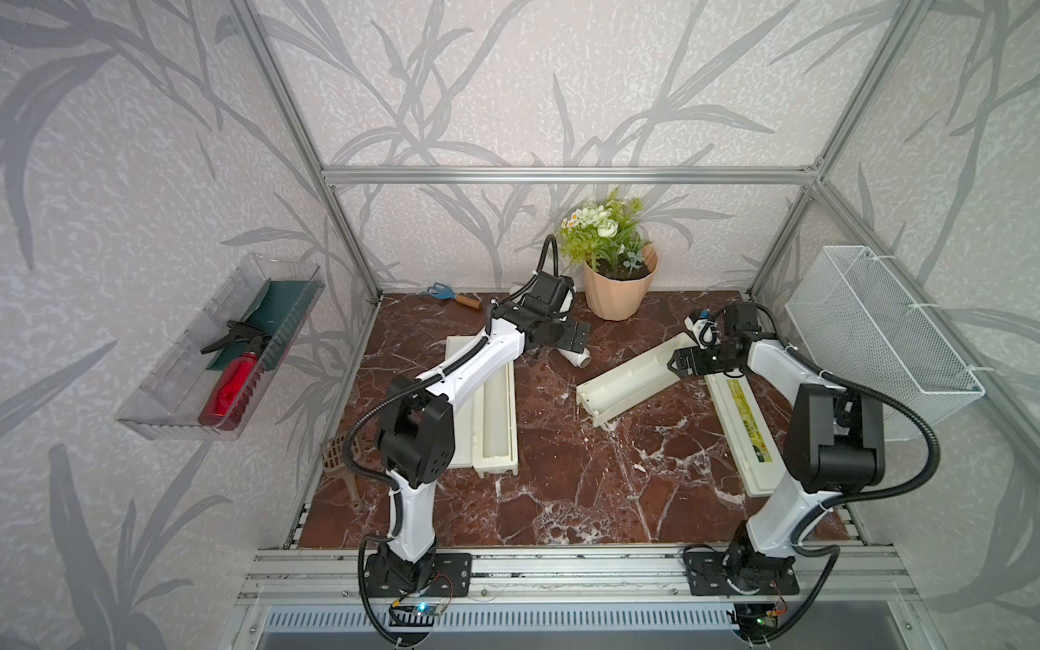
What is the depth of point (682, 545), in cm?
79.4
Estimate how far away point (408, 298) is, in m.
1.22
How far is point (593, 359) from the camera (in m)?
1.06
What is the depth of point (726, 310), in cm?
82.0
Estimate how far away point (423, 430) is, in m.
0.49
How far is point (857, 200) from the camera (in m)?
0.87
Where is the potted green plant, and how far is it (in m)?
(603, 236), 0.941 m
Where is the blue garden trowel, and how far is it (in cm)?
(437, 291), 123.8 cm
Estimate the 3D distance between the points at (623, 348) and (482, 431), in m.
0.46
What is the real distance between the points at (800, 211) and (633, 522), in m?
0.86
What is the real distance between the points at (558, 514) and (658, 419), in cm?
32.5
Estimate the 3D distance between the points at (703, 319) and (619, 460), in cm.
36.6
